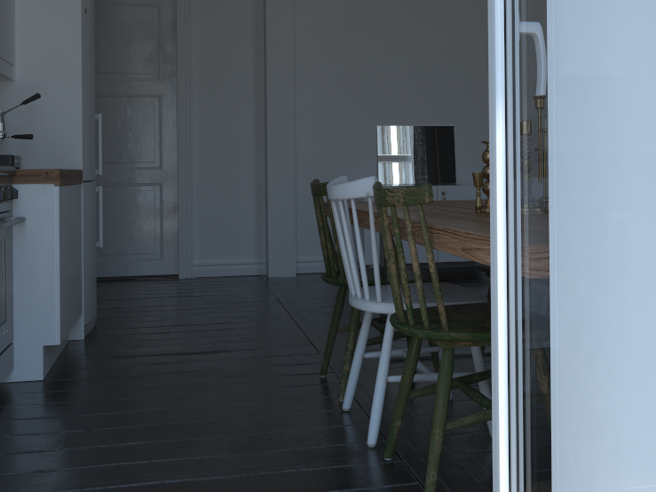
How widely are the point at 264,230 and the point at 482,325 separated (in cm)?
454

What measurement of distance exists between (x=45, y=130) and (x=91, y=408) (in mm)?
1686

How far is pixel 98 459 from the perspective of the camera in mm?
2445

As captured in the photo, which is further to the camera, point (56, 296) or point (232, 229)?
point (232, 229)

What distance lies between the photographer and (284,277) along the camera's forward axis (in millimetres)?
6381

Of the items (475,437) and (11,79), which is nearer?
(475,437)

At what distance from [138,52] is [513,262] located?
11.9ft

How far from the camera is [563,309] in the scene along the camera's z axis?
1372 centimetres

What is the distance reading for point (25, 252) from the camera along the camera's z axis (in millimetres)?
3305

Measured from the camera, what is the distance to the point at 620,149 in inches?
569

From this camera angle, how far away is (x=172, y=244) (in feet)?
21.2

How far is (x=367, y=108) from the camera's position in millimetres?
6603

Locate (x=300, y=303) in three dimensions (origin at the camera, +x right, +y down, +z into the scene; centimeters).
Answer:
(-18, 36, 512)

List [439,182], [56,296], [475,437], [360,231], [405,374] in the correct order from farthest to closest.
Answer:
1. [439,182]
2. [360,231]
3. [56,296]
4. [475,437]
5. [405,374]

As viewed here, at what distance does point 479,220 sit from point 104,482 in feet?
4.18

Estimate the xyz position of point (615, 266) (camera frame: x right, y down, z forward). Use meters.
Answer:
(5.32, 0.38, 14.39)

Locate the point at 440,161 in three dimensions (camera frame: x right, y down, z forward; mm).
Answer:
(980, -736, 6729)

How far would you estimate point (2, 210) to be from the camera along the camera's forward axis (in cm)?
309

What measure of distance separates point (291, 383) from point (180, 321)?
5.03ft

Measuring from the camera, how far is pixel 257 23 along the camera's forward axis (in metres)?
6.36

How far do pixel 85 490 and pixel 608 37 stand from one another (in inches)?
551

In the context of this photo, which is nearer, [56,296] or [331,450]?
[331,450]

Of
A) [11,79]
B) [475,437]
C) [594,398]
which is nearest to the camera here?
[475,437]
